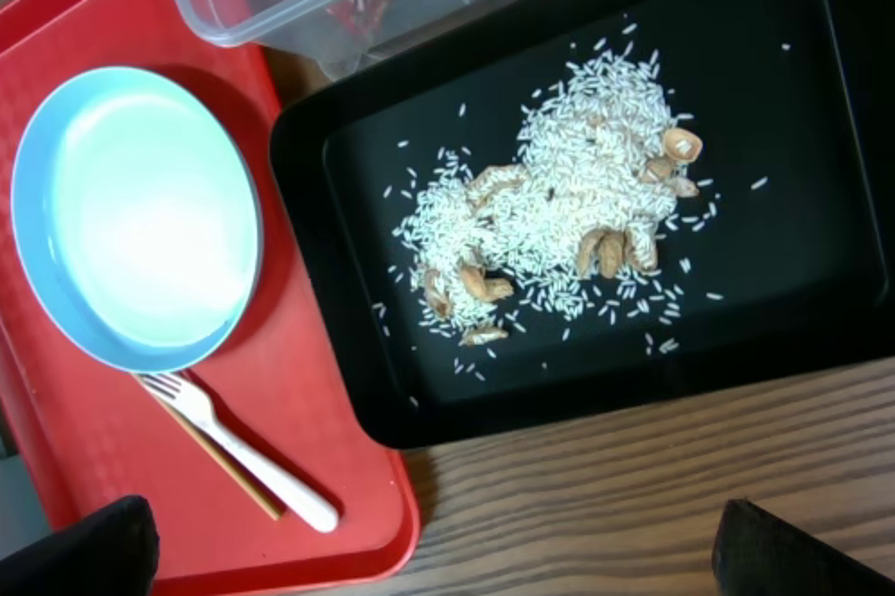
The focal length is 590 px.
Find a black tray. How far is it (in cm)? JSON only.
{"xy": [825, 252], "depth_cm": 26.5}
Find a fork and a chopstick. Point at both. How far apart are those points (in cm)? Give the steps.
Fork: at (166, 385), depth ≈ 38.7 cm
Chopstick: at (257, 496), depth ≈ 38.1 cm
Gap in the image plane ≈ 9.6 cm
Depth gap = 38.7 - 38.1 = 0.6 cm
Distance = √(gap in the image plane² + depth gap²) = √(9.6² + 0.6²) = 9.6 cm
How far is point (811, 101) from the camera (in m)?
0.254
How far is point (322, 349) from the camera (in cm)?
35.2
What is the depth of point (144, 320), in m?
0.384
